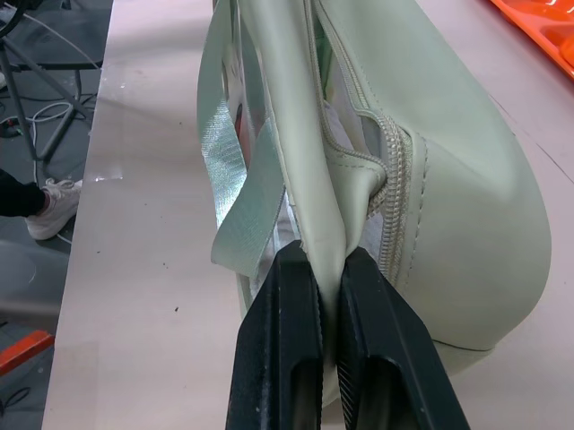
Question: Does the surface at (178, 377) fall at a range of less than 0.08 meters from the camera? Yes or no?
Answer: No

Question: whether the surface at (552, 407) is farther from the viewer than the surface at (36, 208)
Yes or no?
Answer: No

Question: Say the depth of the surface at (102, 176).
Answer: Roughly 0.287 meters

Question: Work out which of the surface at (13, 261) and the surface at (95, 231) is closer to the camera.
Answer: The surface at (95, 231)

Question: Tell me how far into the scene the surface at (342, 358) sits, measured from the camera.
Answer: Roughly 0.071 meters

